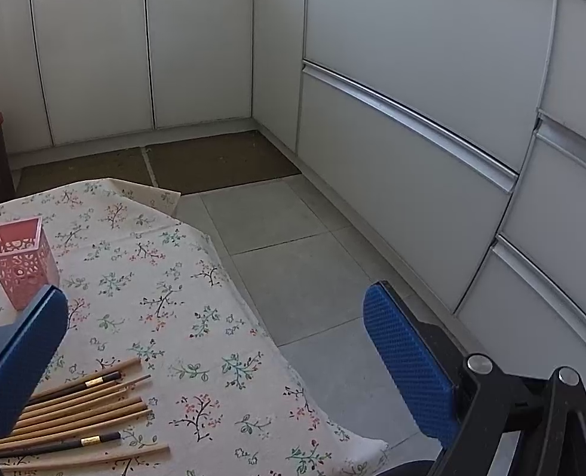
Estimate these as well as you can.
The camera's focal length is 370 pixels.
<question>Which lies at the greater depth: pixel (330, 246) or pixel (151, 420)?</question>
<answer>pixel (330, 246)</answer>
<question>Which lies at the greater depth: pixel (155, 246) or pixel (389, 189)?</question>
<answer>pixel (389, 189)</answer>
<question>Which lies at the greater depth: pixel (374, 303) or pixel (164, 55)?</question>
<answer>pixel (164, 55)</answer>
